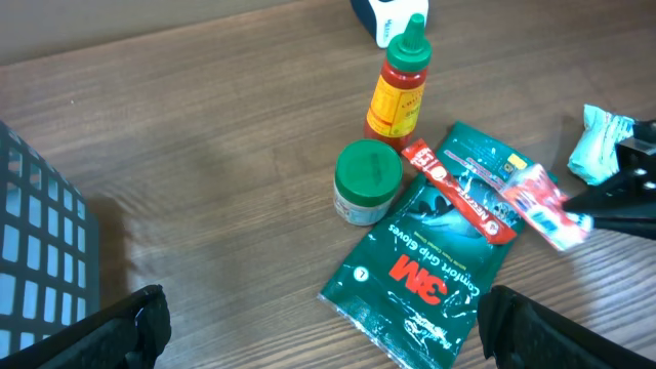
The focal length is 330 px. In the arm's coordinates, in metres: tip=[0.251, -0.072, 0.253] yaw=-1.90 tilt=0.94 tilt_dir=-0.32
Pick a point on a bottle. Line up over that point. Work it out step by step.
Bottle: at (391, 122)
Spot straight below the gripper: (329, 342)
Error right in the image ≈ 0.067 m
Error up in the image ≈ 0.218 m
Image right, in the arm's axes = (cos(yaw), sin(yaw)) = (cos(-1.90), sin(-1.90)) = (-0.323, -0.946)
Image up, in the arm's axes = (-sin(yaw), cos(yaw)) = (0.946, -0.323)
Move = error right * image right + error up * image up = 0.067 * (-0.323, -0.946) + 0.218 * (0.946, -0.323) = (0.185, -0.134) m
Target = tip + move = (0.251, -0.072) + (0.185, -0.134) = (0.436, -0.206) m
Length of the move = sqrt(0.185^2 + (-0.134)^2) = 0.228 m
Lined up before the move (within 0.02 m)? 0.228 >= 0.02, so no
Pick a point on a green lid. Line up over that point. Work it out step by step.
Green lid: at (367, 169)
Spot straight below the gripper: (329, 342)
Error right in the image ≈ 0.036 m
Error up in the image ≈ 0.151 m
Image right, in the arm's axes = (cos(yaw), sin(yaw)) = (cos(-1.90), sin(-1.90)) = (-0.323, -0.946)
Image up, in the arm's axes = (-sin(yaw), cos(yaw)) = (0.946, -0.323)
Move = error right * image right + error up * image up = 0.036 * (-0.323, -0.946) + 0.151 * (0.946, -0.323) = (0.131, -0.083) m
Target = tip + move = (0.251, -0.072) + (0.131, -0.083) = (0.382, -0.155) m
Length of the move = sqrt(0.131^2 + (-0.083)^2) = 0.155 m
Lined up before the move (within 0.02 m)? 0.155 >= 0.02, so no
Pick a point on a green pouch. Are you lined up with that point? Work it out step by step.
Green pouch: at (411, 281)
Spot straight below the gripper: (329, 342)
Error right in the image ≈ 0.085 m
Error up in the image ≈ 0.058 m
Image right, in the arm's axes = (cos(yaw), sin(yaw)) = (cos(-1.90), sin(-1.90)) = (-0.323, -0.946)
Image up, in the arm's axes = (-sin(yaw), cos(yaw)) = (0.946, -0.323)
Move = error right * image right + error up * image up = 0.085 * (-0.323, -0.946) + 0.058 * (0.946, -0.323) = (0.027, -0.099) m
Target = tip + move = (0.251, -0.072) + (0.027, -0.099) = (0.278, -0.171) m
Length of the move = sqrt(0.027^2 + (-0.099)^2) = 0.103 m
Lined up (within 0.02 m)? 0.103 >= 0.02, so no
